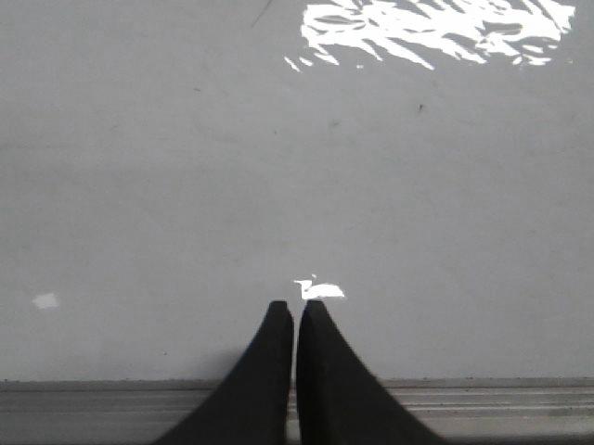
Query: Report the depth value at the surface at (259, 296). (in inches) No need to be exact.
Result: 6 in
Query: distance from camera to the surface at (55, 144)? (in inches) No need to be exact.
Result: 6 in
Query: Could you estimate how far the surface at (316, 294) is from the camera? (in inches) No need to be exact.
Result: 6 in
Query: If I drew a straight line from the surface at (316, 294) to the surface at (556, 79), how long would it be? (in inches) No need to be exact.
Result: 5 in
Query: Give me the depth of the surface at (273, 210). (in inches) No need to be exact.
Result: 6 in
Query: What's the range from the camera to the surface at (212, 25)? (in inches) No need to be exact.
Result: 6 in
